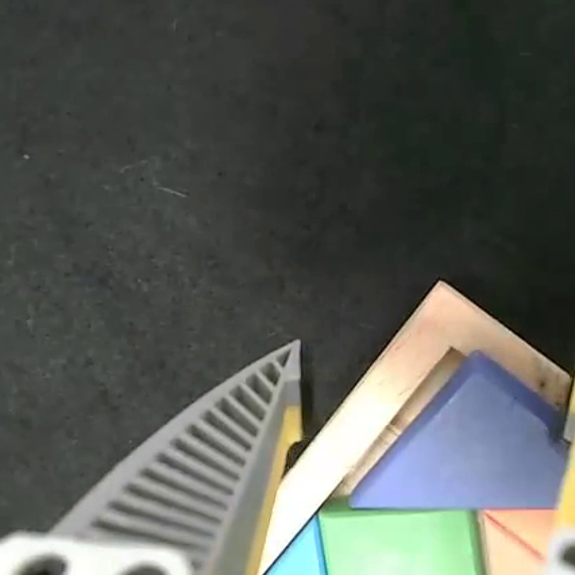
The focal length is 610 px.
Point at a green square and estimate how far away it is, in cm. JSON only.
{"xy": [382, 554], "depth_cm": 13.4}
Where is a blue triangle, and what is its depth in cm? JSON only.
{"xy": [481, 448], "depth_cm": 12.4}
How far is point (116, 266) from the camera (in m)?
0.14
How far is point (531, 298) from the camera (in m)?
0.12
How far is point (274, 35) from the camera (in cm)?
12.5
